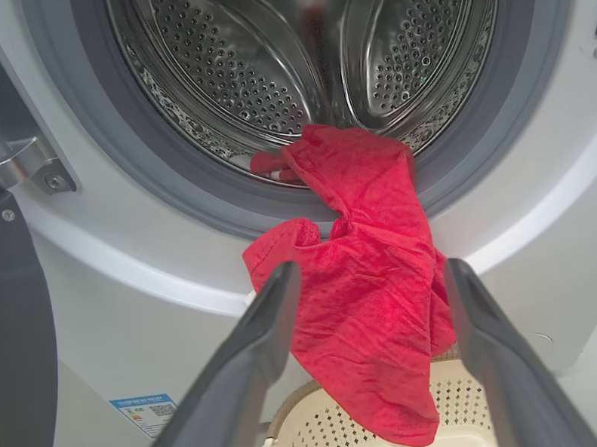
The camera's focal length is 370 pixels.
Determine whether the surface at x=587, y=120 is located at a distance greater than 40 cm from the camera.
nope
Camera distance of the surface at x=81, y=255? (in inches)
approximately 12.8 in
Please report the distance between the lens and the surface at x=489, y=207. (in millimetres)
approximately 284 mm
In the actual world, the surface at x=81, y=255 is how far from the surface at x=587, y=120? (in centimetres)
approximately 39.8 cm
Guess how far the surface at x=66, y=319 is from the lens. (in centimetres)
approximately 37.3 cm
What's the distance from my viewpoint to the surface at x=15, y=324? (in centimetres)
approximately 24.3 cm
